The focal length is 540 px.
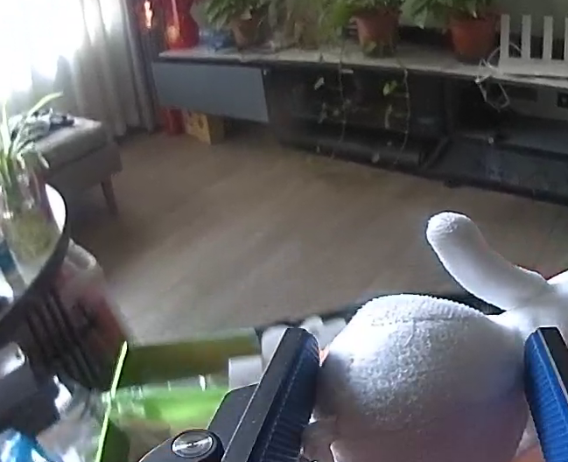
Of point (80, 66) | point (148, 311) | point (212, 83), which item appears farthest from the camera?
point (80, 66)

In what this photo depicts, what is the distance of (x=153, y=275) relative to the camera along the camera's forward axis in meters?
1.543

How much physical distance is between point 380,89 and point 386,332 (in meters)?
1.648

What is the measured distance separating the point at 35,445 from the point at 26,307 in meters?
0.271

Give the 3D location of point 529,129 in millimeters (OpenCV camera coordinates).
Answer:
(741, -310, 1500)

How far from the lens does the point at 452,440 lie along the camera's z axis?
100 mm

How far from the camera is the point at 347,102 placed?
1781mm

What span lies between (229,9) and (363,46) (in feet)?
1.898

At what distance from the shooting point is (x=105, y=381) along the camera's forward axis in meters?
1.091

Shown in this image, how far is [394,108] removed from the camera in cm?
164.8

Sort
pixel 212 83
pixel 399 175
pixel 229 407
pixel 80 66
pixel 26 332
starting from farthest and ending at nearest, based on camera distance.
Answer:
pixel 80 66, pixel 212 83, pixel 399 175, pixel 26 332, pixel 229 407

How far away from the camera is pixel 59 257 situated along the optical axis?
0.907 m

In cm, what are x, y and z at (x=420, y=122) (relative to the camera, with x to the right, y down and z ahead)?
(42.1, -34.2, 162.6)

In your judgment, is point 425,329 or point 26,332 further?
point 26,332

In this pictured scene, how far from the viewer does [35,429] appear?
2.071 feet

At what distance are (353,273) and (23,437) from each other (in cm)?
98.0

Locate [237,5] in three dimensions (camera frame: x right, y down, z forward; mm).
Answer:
(-208, -834, 1916)

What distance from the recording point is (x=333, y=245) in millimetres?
1519

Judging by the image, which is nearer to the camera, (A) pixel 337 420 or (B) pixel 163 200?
(A) pixel 337 420

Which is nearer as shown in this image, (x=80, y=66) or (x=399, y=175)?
(x=399, y=175)

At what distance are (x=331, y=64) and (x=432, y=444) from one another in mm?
1718

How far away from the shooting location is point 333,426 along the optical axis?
10.8 cm

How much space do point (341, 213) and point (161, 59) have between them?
46.84 inches
